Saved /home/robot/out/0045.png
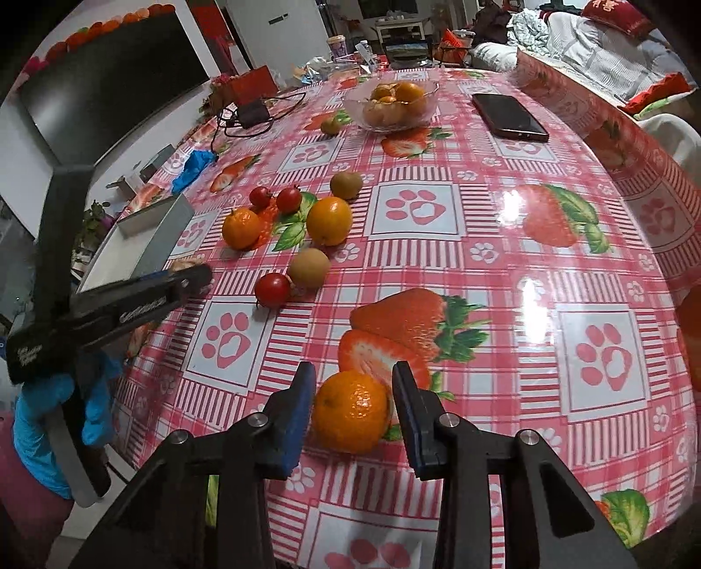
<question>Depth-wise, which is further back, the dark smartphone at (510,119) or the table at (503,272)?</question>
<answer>The dark smartphone.</answer>
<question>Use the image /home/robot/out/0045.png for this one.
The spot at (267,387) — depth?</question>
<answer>About 150 millimeters.</answer>
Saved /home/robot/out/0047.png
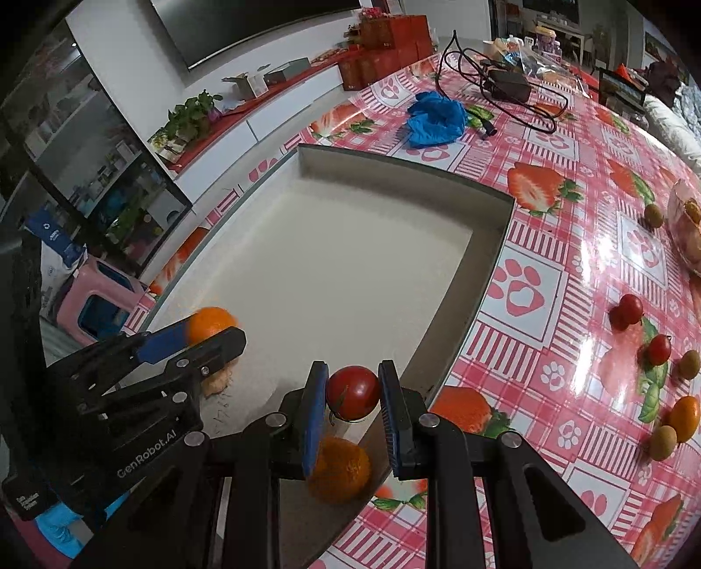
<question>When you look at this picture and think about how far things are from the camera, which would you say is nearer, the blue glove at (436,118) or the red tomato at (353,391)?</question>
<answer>The red tomato.</answer>
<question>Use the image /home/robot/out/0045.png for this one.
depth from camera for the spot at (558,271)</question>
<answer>About 141 millimeters.</answer>
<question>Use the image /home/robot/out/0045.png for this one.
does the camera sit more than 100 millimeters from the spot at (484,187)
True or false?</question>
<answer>True.</answer>
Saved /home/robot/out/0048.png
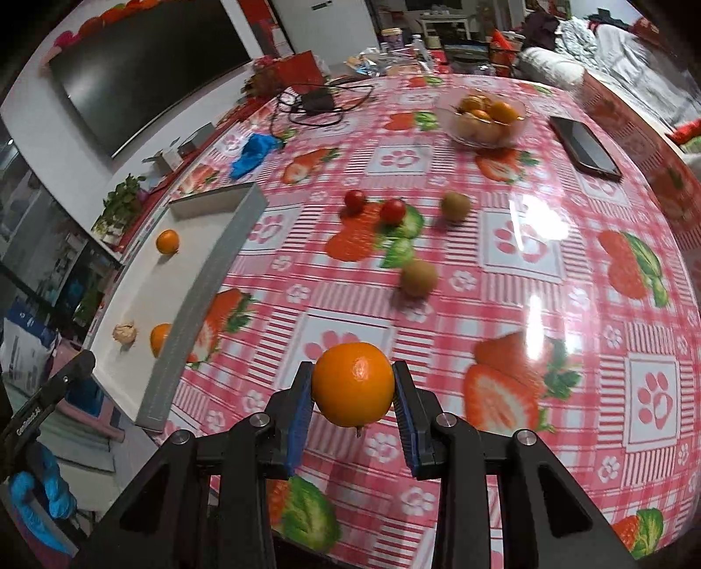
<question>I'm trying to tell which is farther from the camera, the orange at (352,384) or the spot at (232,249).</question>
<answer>The spot at (232,249).</answer>
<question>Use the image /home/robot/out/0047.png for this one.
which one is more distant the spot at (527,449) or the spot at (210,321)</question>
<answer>The spot at (210,321).</answer>
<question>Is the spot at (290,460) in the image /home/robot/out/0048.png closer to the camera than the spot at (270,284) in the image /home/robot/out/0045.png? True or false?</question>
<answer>True.</answer>
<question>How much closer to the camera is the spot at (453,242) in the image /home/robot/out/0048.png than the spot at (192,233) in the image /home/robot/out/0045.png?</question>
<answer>71 millimeters.</answer>
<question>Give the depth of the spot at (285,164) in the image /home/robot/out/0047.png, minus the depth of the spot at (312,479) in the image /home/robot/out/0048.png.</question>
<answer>92 millimeters.</answer>
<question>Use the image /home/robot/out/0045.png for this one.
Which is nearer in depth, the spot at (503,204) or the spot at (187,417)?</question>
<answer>The spot at (187,417).</answer>
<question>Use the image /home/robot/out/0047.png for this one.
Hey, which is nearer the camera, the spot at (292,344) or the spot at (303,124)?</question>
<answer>The spot at (292,344).</answer>
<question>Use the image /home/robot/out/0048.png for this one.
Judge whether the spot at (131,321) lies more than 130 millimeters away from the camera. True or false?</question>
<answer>True.</answer>
